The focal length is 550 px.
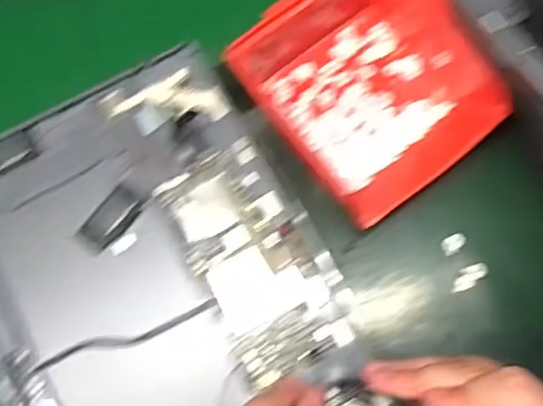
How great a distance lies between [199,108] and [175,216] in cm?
6.5

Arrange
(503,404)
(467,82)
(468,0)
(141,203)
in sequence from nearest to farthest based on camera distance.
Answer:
1. (503,404)
2. (468,0)
3. (141,203)
4. (467,82)

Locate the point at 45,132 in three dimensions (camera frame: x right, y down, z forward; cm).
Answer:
(-12.8, -4.1, 33.8)

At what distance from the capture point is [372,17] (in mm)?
388

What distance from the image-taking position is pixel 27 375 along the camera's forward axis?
0.309m

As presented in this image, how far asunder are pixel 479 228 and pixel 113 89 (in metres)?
0.243

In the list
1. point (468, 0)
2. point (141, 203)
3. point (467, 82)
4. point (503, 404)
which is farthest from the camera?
point (467, 82)

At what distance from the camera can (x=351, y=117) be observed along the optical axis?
14.75 inches

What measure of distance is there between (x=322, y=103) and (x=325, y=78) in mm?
20

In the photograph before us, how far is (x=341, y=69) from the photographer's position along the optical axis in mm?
382

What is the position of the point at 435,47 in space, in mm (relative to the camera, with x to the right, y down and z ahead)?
(116, -110, 376)

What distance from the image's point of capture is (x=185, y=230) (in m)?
0.316

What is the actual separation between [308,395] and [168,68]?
20.2 centimetres

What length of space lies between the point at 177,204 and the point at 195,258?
33 millimetres

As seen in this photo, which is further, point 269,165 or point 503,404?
point 269,165

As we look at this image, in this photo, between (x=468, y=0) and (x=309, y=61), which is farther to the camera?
(x=309, y=61)

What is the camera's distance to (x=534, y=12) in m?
0.280

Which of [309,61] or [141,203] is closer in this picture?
[141,203]

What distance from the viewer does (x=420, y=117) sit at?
14.72 inches

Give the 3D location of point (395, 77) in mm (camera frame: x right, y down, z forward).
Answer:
(89, -89, 382)

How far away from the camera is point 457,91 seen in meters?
0.371

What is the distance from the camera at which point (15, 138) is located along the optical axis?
0.341 meters

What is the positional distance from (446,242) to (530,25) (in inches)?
5.62
